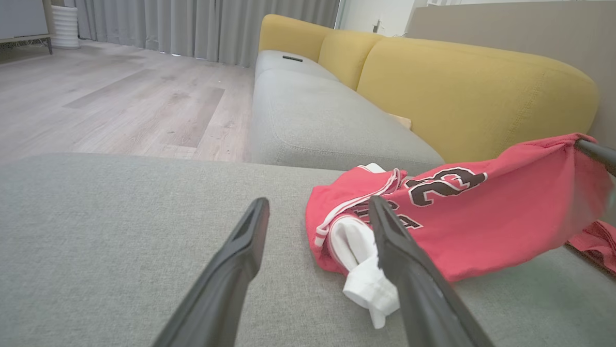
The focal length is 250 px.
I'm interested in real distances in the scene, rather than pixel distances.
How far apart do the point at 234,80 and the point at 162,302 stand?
8.872ft

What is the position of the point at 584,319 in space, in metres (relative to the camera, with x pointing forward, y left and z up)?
(0.244, -0.305, -0.161)

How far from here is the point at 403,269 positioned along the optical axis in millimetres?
74

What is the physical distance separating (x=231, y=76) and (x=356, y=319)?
9.578 ft

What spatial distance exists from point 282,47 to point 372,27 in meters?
0.933

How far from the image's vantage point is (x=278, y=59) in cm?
184.4

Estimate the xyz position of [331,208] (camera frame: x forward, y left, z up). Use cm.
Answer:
(26.9, -2.6, -3.7)

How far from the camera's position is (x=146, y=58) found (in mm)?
2678

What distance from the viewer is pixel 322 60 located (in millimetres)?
2473

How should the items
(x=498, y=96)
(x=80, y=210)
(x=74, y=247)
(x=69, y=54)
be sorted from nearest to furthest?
(x=74, y=247) → (x=80, y=210) → (x=498, y=96) → (x=69, y=54)

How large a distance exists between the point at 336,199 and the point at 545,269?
0.960 feet

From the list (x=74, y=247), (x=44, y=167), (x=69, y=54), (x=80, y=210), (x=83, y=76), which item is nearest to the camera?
(x=74, y=247)

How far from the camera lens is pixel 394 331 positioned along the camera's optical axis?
0.198m

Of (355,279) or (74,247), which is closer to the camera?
(355,279)

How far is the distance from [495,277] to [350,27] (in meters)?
3.084

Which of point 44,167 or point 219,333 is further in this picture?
point 44,167

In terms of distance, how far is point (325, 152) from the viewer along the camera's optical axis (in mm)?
635

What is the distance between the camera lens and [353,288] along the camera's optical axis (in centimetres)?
17.0

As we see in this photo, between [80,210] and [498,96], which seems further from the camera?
[498,96]

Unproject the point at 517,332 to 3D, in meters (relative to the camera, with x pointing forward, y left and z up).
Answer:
(0.216, -0.197, -0.149)

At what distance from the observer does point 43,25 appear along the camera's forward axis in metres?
1.987

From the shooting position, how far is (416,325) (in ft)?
0.206

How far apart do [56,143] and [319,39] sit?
2.318 meters
